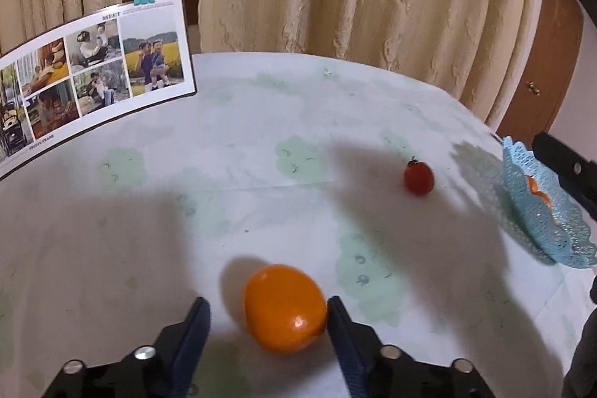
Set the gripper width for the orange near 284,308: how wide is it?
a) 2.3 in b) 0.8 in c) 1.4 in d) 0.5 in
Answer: c
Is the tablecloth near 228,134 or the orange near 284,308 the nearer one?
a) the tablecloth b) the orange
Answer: b
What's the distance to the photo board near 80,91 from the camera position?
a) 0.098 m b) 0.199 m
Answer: b
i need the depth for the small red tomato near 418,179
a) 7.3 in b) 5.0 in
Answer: a
